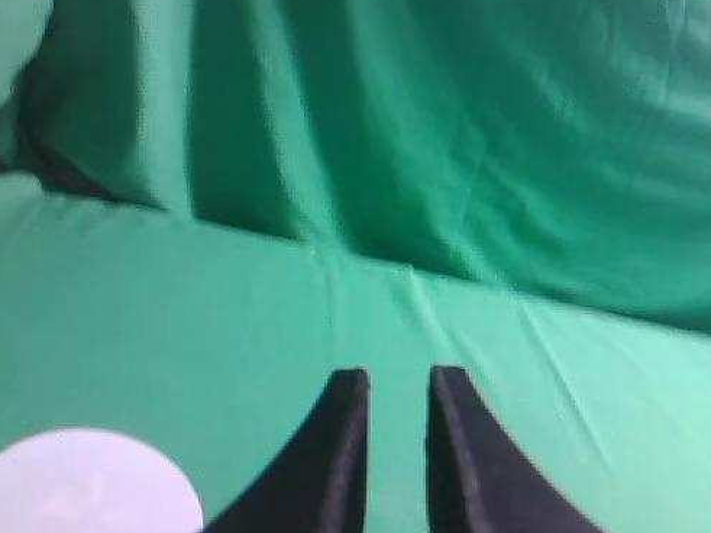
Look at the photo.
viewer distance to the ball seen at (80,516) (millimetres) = 354
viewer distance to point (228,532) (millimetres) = 73
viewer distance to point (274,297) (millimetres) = 575
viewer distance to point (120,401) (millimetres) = 433
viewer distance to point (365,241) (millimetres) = 689
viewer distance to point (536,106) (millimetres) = 629
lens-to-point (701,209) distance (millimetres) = 709
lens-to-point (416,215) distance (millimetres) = 669
